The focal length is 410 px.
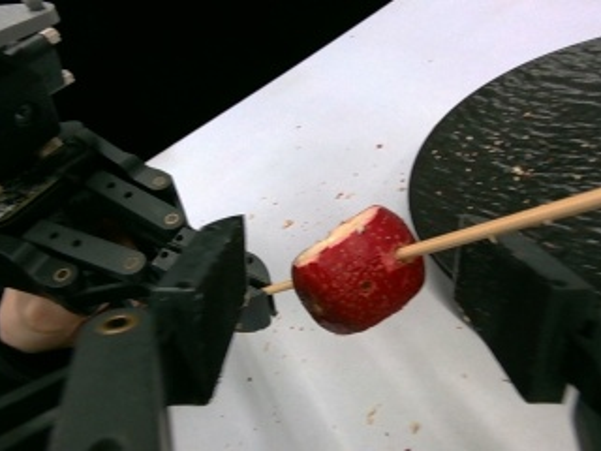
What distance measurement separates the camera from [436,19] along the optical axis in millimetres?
433

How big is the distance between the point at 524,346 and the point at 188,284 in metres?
0.061

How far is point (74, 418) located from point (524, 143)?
24.0cm

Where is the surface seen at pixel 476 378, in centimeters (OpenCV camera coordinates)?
(7.1, 6.1, 16.0)

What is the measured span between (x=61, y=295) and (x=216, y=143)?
34.9 centimetres

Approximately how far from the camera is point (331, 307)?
86 mm

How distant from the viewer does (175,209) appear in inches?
6.31

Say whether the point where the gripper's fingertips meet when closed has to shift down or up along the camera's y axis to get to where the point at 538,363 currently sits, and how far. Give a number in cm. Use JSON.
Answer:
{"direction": "down", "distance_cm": 1.7}

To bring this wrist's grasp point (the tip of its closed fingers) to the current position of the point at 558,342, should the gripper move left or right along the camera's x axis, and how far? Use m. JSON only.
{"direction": "right", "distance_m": 0.029}

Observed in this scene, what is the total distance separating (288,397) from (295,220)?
0.130m

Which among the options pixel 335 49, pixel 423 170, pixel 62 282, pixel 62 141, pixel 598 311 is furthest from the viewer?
pixel 335 49

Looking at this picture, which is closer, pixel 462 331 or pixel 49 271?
pixel 49 271

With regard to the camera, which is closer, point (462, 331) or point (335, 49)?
point (462, 331)

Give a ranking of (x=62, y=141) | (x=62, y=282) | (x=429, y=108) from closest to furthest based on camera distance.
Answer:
(x=62, y=282) → (x=62, y=141) → (x=429, y=108)

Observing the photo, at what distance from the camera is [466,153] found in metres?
0.233

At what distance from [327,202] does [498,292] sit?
0.709ft

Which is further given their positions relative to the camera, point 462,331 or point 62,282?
point 462,331

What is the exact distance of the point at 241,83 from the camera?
2.887ft

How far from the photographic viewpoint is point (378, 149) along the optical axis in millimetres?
308

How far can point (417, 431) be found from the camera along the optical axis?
0.514 ft

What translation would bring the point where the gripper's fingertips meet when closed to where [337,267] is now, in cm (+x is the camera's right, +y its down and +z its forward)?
(-0.7, 0.2, -2.6)

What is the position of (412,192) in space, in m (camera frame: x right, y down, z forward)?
(0.061, -0.018, 0.221)

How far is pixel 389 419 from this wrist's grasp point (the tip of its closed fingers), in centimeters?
9.4

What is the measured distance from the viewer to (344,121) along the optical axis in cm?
36.7

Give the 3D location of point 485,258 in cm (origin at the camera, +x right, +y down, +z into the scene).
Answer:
(3.9, 0.7, 8.4)

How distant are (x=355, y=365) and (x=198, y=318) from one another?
0.446ft

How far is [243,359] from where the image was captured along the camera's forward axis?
226mm
